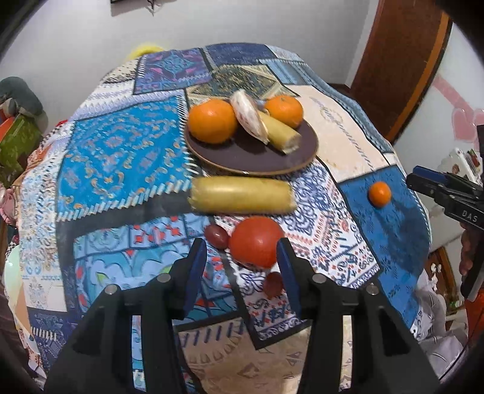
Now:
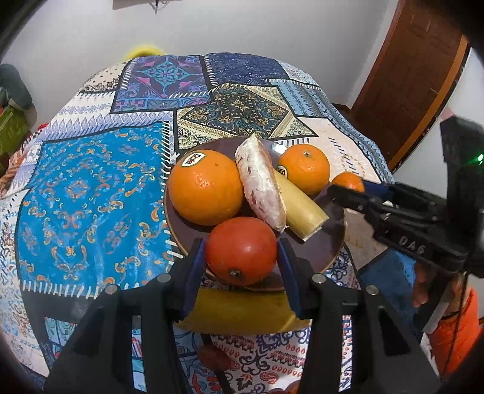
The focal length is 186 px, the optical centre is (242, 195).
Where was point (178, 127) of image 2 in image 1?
[189, 98]
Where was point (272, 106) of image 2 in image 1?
[262, 78]
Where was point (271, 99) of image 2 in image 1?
[262, 73]
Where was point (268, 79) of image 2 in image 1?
[258, 60]
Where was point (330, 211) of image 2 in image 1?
[307, 138]
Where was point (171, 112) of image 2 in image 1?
[182, 90]
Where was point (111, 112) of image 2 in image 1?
[133, 94]
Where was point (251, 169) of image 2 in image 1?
[239, 103]
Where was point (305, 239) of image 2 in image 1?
[285, 151]
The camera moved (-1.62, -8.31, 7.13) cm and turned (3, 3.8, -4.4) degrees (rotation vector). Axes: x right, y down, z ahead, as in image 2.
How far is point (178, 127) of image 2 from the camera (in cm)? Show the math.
Same point in image 1: (189, 98)
Lens distortion: too large to triangulate
Estimated depth: about 27.2 cm
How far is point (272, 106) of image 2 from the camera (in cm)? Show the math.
Same point in image 1: (262, 78)
Lens distortion: too large to triangulate
Estimated depth: about 34.1 cm
